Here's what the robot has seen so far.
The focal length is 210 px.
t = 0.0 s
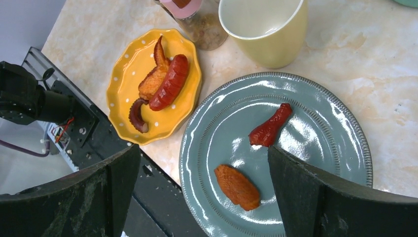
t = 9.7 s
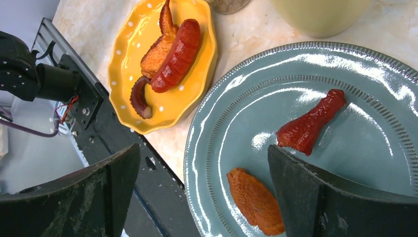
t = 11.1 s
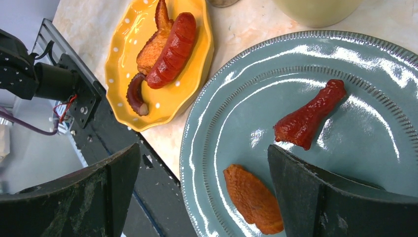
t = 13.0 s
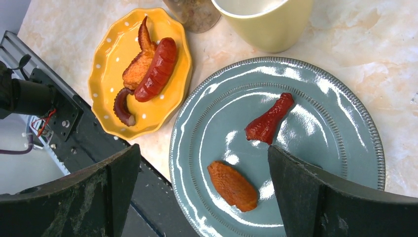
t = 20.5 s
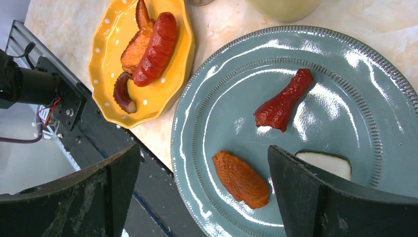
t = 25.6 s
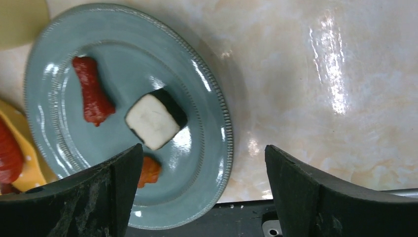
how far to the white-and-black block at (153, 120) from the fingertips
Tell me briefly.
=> Looks like 5.0cm.
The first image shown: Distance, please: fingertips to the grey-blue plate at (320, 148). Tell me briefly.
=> About 15.3cm straight-line.
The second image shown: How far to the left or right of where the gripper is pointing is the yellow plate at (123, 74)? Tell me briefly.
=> Roughly 13.0cm to the left.
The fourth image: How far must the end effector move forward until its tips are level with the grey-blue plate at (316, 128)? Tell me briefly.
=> About 5.0cm along the axis.
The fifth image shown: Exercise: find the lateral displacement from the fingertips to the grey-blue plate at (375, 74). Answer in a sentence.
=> My estimate is 12.6cm to the right.
